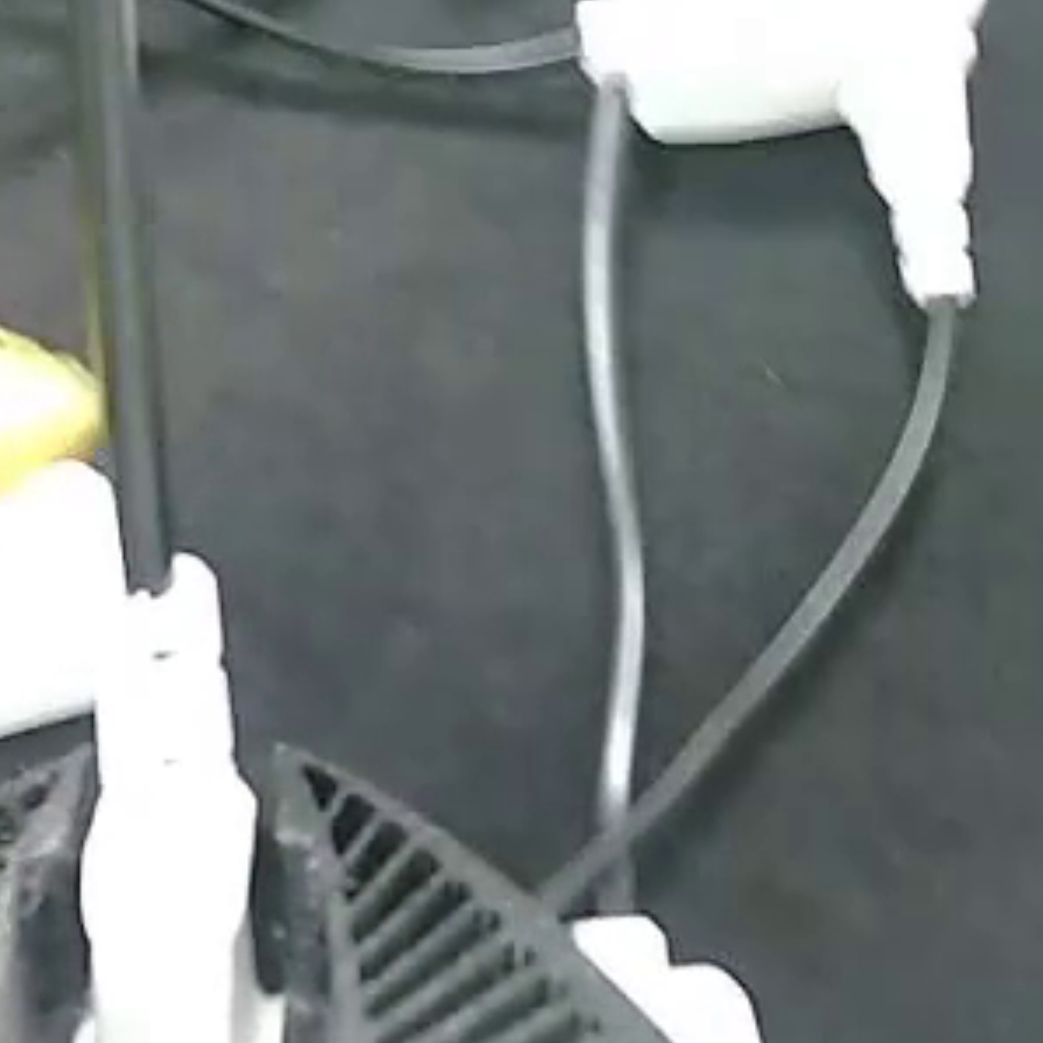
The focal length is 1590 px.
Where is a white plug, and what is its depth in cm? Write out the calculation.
Location: (813, 12)
Edge pixels: (594, 76), (964, 90)
Size in the image = √((964 − 594)² + (90 − 76)²) = 370 px
Real size ≈ 5.5 cm
Depth = focal length × real size / size in the image = 1590 × 5.5 / 370 = 23.6 cm
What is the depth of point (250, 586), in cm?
23.7
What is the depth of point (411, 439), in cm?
24.5
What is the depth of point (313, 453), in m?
0.244
